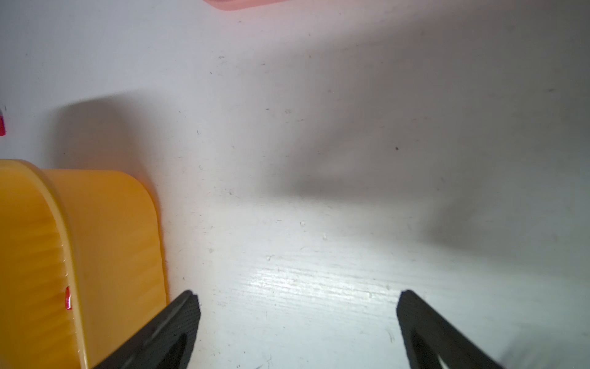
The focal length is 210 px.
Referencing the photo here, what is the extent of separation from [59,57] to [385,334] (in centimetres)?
35.4

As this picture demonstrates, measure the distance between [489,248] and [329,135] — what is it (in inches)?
4.12

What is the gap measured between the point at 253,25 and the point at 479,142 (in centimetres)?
15.0

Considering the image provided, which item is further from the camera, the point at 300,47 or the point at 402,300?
the point at 300,47

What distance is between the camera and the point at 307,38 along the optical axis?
12.8 cm

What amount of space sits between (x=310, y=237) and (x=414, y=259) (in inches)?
2.48

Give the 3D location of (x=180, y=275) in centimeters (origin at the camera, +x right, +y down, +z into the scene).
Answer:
(-9.8, 7.4, 17.8)

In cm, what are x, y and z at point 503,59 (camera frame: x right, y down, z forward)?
(10.3, -5.7, 10.2)

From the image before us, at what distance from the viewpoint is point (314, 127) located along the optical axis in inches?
5.21

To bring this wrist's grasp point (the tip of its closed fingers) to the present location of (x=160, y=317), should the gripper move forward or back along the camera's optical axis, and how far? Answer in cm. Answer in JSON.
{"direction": "back", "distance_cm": 2.0}

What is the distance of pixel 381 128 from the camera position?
0.397ft

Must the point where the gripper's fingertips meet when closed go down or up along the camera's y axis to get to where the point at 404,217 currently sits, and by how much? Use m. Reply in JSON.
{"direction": "up", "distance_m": 0.032}

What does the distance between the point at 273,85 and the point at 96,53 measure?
6.86 inches

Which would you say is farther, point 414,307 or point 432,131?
point 432,131

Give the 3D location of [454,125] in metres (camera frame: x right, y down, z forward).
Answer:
(0.085, -0.029, 0.111)

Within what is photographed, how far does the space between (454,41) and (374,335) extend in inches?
6.53

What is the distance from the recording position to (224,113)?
150 millimetres

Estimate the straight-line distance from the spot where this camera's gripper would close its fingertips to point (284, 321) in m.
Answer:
0.073

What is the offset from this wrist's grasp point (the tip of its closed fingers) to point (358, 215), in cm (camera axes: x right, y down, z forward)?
(3.9, -3.1, 3.4)

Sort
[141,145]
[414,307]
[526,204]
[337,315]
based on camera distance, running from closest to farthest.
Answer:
[414,307] < [526,204] < [337,315] < [141,145]

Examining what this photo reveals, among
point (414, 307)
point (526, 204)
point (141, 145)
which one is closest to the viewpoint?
point (414, 307)

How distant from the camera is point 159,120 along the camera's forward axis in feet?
0.551

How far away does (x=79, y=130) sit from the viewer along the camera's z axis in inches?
7.83

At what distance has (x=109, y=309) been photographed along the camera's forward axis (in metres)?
0.127

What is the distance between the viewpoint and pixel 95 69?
184mm

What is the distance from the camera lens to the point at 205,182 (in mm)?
161

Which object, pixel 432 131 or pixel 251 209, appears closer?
pixel 432 131
